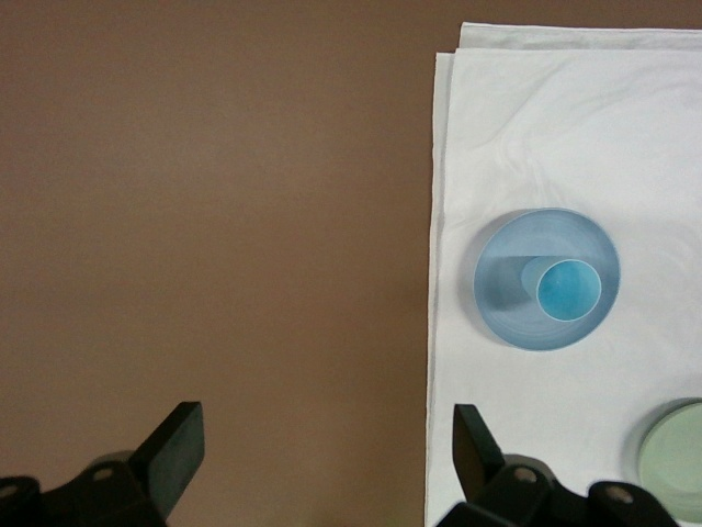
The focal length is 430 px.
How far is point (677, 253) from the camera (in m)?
0.58
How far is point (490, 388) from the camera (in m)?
0.62
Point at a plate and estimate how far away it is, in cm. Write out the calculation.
Pixel: (506, 305)
Endpoints: (474, 279), (619, 279)
Span in pixels = 619 − 474 = 145 px
True span ≈ 19.9 cm
Distance from the camera = focal length × true span ÷ span in pixels = 430 × 19.9 ÷ 145 = 59.0 cm
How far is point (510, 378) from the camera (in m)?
0.62
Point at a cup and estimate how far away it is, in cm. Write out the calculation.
Pixel: (568, 290)
Endpoints: (522, 284), (600, 293)
Span in pixels = √((600 − 522)² + (293 − 284)²) = 79 px
True span ≈ 9.9 cm
Distance from the camera = focal length × true span ÷ span in pixels = 430 × 9.9 ÷ 79 = 53.9 cm
